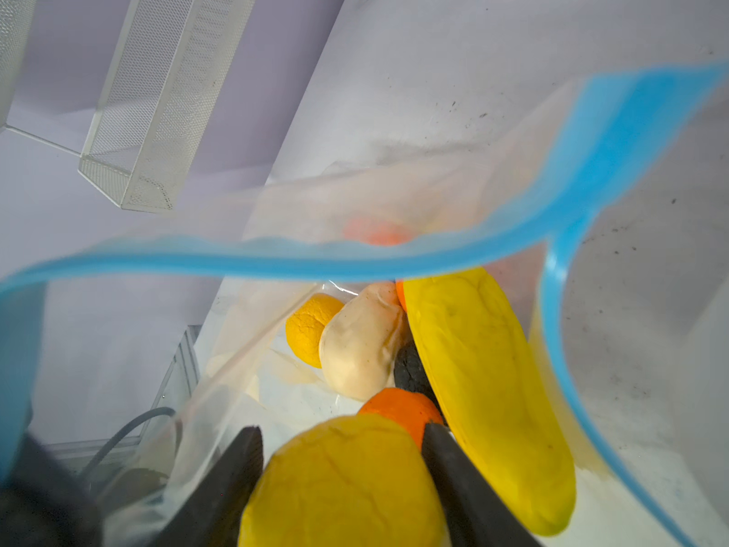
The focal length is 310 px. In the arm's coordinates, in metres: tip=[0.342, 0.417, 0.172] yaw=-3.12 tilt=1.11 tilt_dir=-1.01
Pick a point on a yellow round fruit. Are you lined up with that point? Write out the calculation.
Yellow round fruit: pixel (343, 492)
Spot straight below the gripper: (336, 439)
Offset right in the image ≈ 0.018 m
Offset up in the image ≈ -0.007 m
Image right, in the arm's axes = (cos(yaw), sin(yaw)) = (cos(-3.12), sin(-3.12)) = (-1.000, -0.022)
Image up, in the arm's axes = (-sin(yaw), cos(yaw)) = (0.022, -1.000)
Move = offset right × image right + offset up × image up = 0.018 × (-1.000, -0.022) + (-0.007) × (0.022, -1.000) = (-0.018, 0.007) m
Target = tip + move = (0.342, 0.417) + (-0.018, 0.007) = (0.324, 0.424) m
Length of the move = √((-0.018)² + 0.007²) = 0.019 m
Lined up (within 0.02 m)? 0.019 < 0.02, so yes
